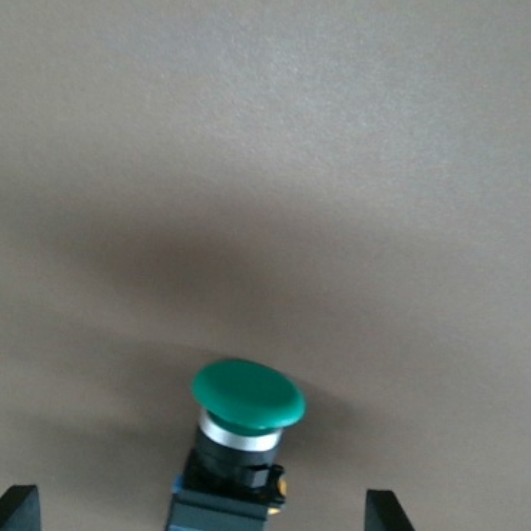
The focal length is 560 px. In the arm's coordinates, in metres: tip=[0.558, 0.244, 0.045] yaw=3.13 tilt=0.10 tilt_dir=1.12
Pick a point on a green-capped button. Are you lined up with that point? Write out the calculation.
Green-capped button: pixel (236, 485)
Spot straight below the gripper: (214, 463)
Error right in the image ≈ 0.007 m
Error up in the image ≈ -0.008 m
Image right, in the arm's axes = (cos(yaw), sin(yaw)) = (cos(3.13), sin(3.13)) = (-1.000, 0.012)
Image up, in the arm's axes = (-sin(yaw), cos(yaw)) = (-0.012, -1.000)
Move = error right × image right + error up × image up = 0.007 × (-1.000, 0.012) + (-0.008) × (-0.012, -1.000) = (-0.007, 0.008) m
Target = tip + move = (0.558, 0.244) + (-0.007, 0.008) = (0.551, 0.252) m
Length of the move = √((-0.007)² + 0.008²) = 0.011 m
Lined up (within 0.02 m)? 0.011 < 0.02, so yes
